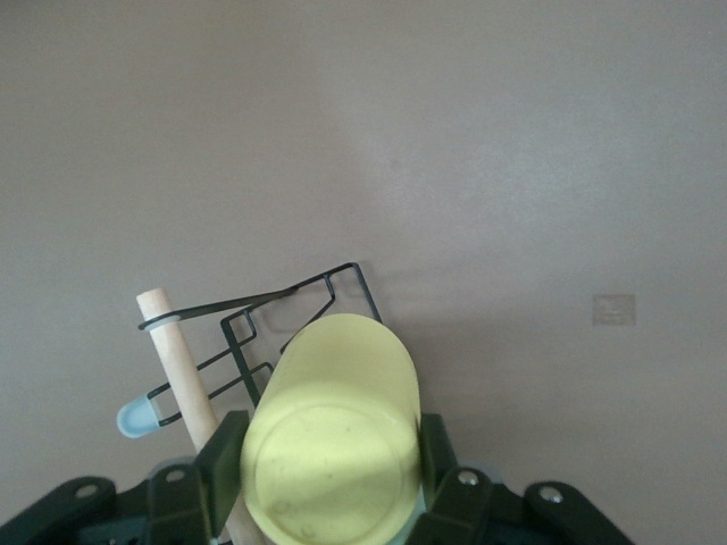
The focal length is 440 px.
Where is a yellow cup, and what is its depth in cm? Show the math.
Pixel: (332, 447)
Endpoints: (249, 429), (417, 429)
Apparent size = 417 - 249 = 168 px
Physical size ≈ 5.2 cm
Depth = focal length × physical size / apparent size = 440 × 5.2 / 168 = 13.6 cm
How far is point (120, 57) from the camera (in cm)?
39.8
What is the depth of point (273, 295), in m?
0.34
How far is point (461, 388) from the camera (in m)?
0.35
